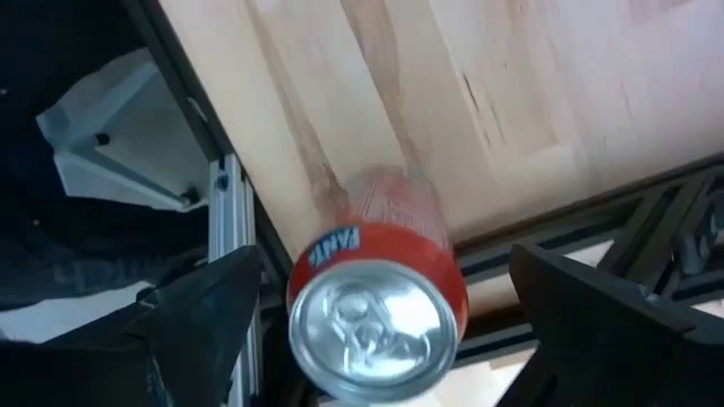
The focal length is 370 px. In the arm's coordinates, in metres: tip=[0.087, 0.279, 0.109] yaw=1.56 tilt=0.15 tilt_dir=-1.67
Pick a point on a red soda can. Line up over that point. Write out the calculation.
Red soda can: pixel (378, 294)
Where the gripper would land: (399, 250)
Gap right in the image ≈ -0.006 m
Gap up in the image ≈ -0.013 m
Image right, in the arm's axes = (cos(yaw), sin(yaw)) = (cos(1.56), sin(1.56)) = (0.011, 1.000)
Image up, in the arm's axes = (-sin(yaw), cos(yaw)) = (-1.000, 0.011)
Move = gap right × image right + gap up × image up = -0.006 × (0.011, 1.000) + (-0.013) × (-1.000, 0.011) = (0.013, -0.006) m
New position = tip + move = (0.087, 0.279) + (0.013, -0.006) = (0.100, 0.273) m
Distance to move = √(0.013² + (-0.006)²) = 0.014 m
Lined up before moving (within 0.02 m)? 0.014 < 0.02, so yes
